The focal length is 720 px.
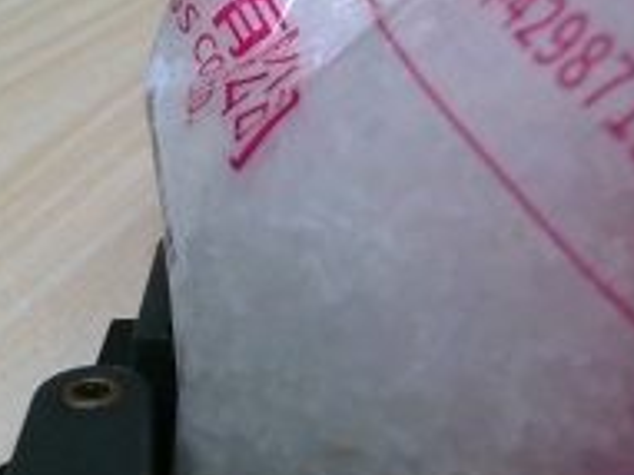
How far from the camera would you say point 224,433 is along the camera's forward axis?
0.081m

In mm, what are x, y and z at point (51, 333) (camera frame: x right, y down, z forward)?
(-57, 21, 150)

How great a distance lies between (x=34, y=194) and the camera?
6.80 inches

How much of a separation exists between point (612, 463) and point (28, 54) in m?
0.195

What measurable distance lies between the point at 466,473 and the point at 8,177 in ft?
0.490

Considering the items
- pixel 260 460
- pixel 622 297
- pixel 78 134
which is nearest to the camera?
pixel 622 297

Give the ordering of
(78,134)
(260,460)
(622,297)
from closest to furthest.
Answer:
(622,297) → (260,460) → (78,134)

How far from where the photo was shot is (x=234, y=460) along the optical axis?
0.261ft

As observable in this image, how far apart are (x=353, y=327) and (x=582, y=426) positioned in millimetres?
23

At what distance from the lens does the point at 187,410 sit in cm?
8.5

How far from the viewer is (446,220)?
0.066m

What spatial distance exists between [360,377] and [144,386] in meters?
0.026

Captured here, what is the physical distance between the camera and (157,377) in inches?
3.54

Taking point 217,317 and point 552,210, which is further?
point 217,317

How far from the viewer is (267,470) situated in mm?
77

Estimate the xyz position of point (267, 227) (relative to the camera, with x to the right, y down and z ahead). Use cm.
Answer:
(-0.6, -0.1, 8.2)

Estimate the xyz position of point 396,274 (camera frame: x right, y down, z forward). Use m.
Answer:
(0.007, 0.004, 0.069)

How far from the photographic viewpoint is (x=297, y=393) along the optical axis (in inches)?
2.95

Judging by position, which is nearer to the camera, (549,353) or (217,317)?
(549,353)

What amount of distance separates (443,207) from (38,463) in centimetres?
4.5

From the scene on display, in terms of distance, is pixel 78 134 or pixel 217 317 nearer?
pixel 217 317

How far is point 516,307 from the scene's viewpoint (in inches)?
2.42
